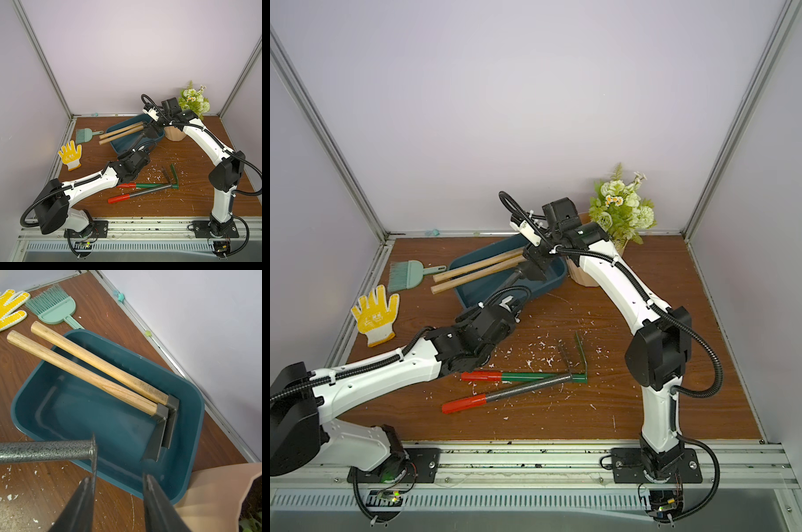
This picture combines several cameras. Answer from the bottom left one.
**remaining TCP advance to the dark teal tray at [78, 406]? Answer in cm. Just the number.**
25.5

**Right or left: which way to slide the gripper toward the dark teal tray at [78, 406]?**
left

